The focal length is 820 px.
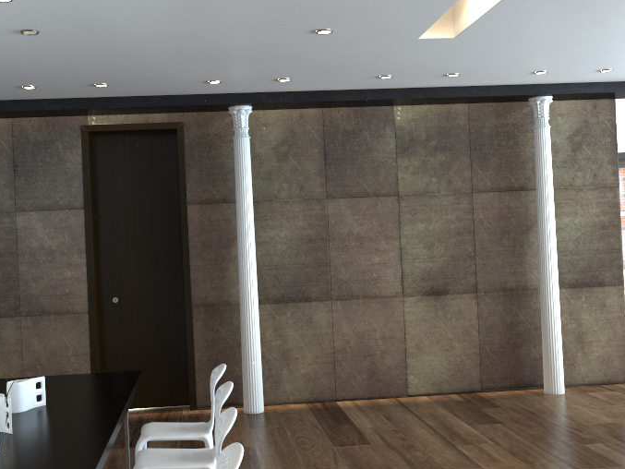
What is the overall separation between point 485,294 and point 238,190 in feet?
8.85

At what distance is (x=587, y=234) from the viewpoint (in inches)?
333

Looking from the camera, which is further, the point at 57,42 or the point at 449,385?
the point at 449,385

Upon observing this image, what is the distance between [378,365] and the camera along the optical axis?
321 inches

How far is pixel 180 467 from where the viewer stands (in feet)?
14.1

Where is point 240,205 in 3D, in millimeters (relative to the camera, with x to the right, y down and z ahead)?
(-680, -274, 7695)

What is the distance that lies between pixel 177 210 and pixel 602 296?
4.39m

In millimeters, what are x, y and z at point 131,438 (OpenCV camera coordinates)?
(-1524, 1722, 6826)

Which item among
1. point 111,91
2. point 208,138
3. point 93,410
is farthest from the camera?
point 208,138

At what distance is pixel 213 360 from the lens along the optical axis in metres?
7.93

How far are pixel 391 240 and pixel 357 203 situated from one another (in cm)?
50

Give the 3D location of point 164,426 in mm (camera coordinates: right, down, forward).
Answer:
(-953, 1242, 5240)

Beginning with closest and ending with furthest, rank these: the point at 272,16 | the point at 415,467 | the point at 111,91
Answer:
1. the point at 272,16
2. the point at 415,467
3. the point at 111,91

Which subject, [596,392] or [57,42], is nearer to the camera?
[57,42]

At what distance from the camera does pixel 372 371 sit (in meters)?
8.14

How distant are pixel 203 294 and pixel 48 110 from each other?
2.26 m

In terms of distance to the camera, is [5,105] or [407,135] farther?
[407,135]

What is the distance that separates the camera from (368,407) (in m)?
7.76

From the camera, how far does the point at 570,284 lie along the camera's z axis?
8.42 metres

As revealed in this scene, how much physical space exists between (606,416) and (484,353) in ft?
4.93

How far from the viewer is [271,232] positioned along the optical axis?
26.3 ft

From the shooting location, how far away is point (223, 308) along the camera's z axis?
26.1 feet

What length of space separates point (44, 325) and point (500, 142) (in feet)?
15.9
